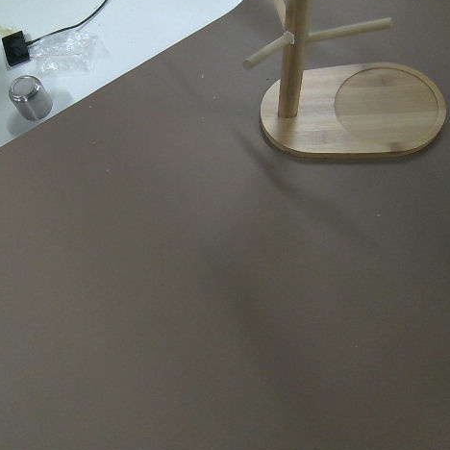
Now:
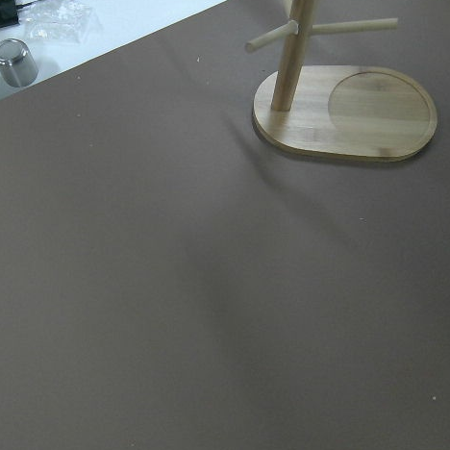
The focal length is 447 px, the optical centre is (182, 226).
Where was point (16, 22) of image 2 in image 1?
[28, 58]
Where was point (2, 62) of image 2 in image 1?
[18, 99]
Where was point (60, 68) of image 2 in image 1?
[72, 98]
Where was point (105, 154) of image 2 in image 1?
[122, 177]
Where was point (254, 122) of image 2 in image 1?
[262, 131]
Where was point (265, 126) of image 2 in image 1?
[274, 134]
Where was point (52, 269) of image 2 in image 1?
[82, 293]
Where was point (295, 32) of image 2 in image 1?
[291, 42]
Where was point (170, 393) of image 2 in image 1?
[205, 403]
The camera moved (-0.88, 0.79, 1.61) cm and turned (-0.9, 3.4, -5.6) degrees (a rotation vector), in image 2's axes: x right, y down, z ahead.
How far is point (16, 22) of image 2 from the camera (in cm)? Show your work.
In image 1: (28, 58)
Lens distortion: small
Without the rotation = (28, 58) rotated by (0.9, -3.4, 5.6) degrees = (15, 30)
Shift in y = 30 - 22 = 8 px, too small to triangulate
Depth ~ 78.4 cm
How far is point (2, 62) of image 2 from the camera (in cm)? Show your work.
In image 1: (18, 99)
Lens distortion: small
Without the rotation = (18, 99) rotated by (0.9, -3.4, 5.6) degrees = (0, 71)
Shift in y = 71 - 62 = 9 px, too small to triangulate
Depth ~ 68.4 cm
